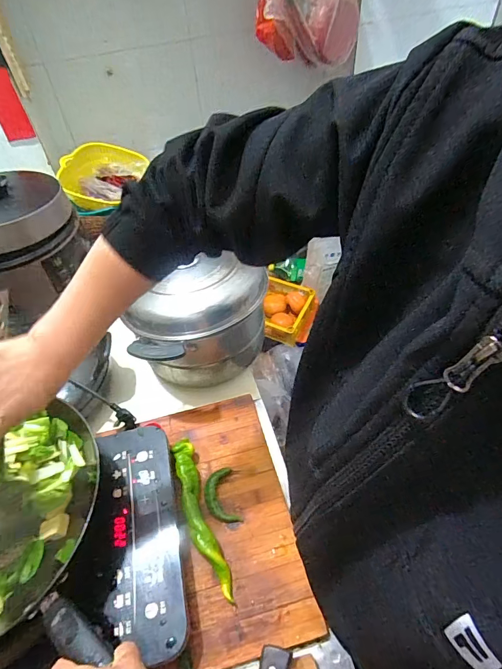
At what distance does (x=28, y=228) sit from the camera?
72.8cm

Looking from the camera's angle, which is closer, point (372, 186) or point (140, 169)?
point (372, 186)

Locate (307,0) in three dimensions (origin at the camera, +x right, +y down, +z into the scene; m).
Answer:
(0.144, -0.858, 1.002)

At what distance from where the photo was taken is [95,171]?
3.778 feet

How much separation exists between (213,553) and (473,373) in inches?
18.67

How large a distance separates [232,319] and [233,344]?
80 millimetres

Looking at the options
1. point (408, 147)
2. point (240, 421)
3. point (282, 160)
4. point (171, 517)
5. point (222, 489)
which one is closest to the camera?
point (408, 147)

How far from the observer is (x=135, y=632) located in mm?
439

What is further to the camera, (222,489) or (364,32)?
(364,32)

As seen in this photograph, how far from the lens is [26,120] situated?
1173mm

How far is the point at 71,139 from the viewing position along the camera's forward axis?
1.380 meters

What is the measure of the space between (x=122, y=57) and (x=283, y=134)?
1302mm

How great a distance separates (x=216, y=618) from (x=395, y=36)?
1.458 m

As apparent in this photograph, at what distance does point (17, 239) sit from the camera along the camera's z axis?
72.7cm

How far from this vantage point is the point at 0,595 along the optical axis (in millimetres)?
437

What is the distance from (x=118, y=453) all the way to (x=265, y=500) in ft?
0.774

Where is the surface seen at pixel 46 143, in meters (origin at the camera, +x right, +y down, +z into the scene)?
(-0.692, -0.644, 1.281)

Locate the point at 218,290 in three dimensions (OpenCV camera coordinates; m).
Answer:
(-0.055, -0.072, 0.633)

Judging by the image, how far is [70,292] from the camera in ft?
1.161

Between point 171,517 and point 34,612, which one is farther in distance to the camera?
point 171,517

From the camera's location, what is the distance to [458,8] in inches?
44.19

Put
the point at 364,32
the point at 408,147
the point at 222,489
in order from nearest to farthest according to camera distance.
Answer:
the point at 408,147 → the point at 222,489 → the point at 364,32

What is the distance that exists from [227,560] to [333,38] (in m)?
1.274
